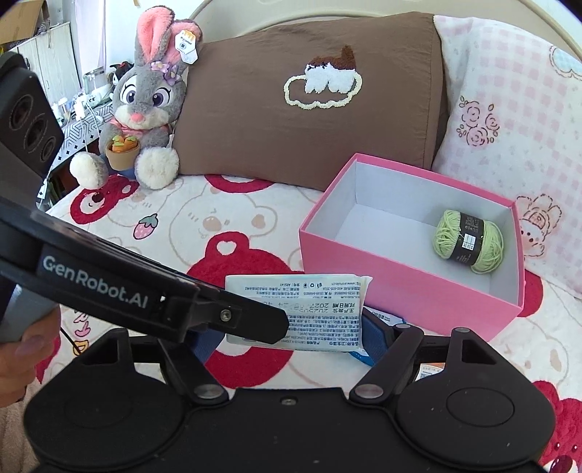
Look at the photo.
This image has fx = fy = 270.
Q: Along the viewing direction, how far away is the surface at column 367, row 54? Reply in plain English.
A: Roughly 34.9 centimeters from the viewpoint.
Q: What's the camera's distance to the surface at column 160, row 165? Reply in plain English.
A: Approximately 59.6 centimeters.
Q: distance from camera to the surface at column 202, row 123? Reply in plain English.
A: 57.7 centimeters.
Q: Please report the distance between the lens and the surface at column 288, row 135. Reply in plain English.
A: Roughly 49.1 centimeters from the viewpoint.
Q: How far away does the surface at column 346, row 34 sit from the point where this was shot? Reply in plain English.
A: 35.8 centimeters or so.
Q: Which of the surface at column 105, row 148 and the surface at column 296, row 59 is the camera farther from? Reply in plain English.
A: The surface at column 105, row 148 is farther.
